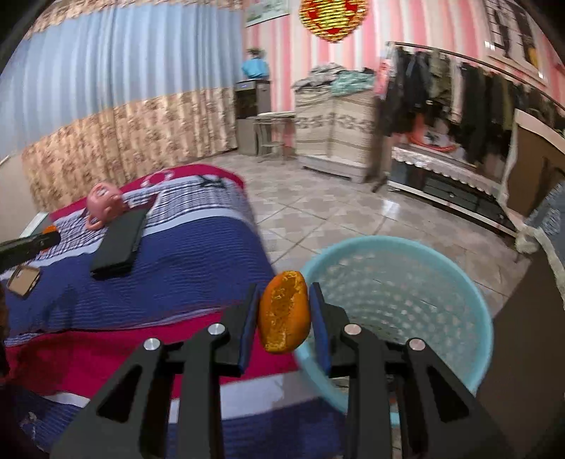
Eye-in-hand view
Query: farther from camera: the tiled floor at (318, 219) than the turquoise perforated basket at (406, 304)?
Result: yes
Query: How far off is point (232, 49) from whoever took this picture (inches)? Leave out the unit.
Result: 84.8
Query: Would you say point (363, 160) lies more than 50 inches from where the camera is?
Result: yes
